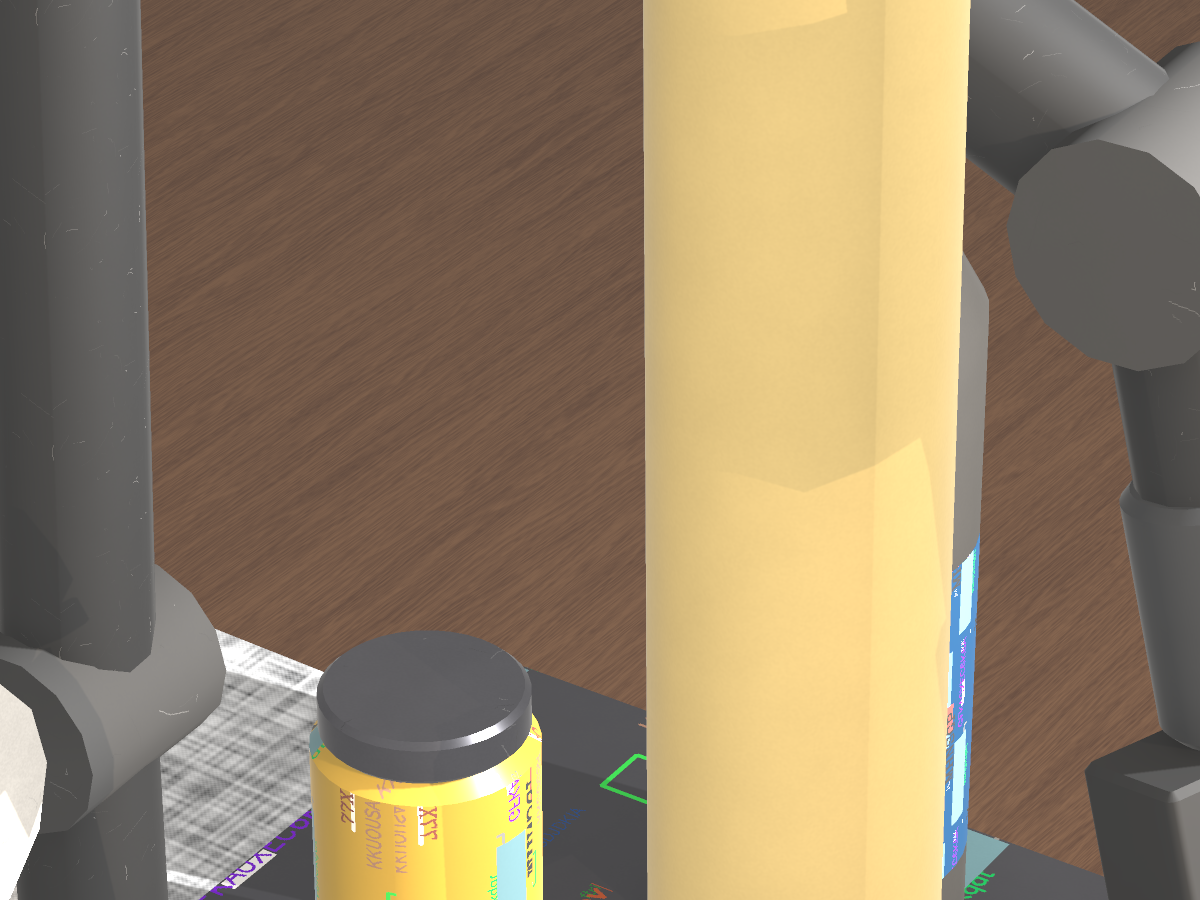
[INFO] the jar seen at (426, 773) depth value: 148 centimetres.
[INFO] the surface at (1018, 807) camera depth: 282 centimetres.
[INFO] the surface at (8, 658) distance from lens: 142 centimetres.
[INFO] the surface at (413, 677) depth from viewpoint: 151 centimetres.
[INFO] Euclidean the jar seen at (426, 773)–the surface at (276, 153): 207 centimetres.
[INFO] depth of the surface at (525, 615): 300 centimetres.
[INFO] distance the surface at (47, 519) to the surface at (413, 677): 16 centimetres.
